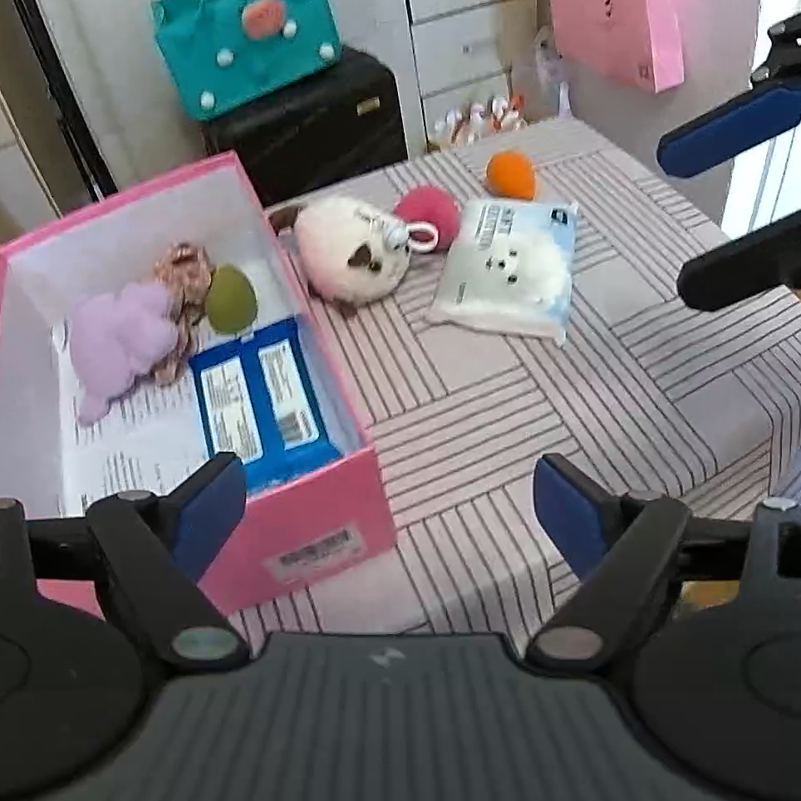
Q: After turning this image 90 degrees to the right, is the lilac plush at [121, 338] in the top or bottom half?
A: Top.
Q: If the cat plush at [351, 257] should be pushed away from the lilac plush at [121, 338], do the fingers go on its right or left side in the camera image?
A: Left.
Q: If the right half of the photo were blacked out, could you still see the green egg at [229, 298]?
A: Yes.
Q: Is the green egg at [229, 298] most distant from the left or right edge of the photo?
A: Right.
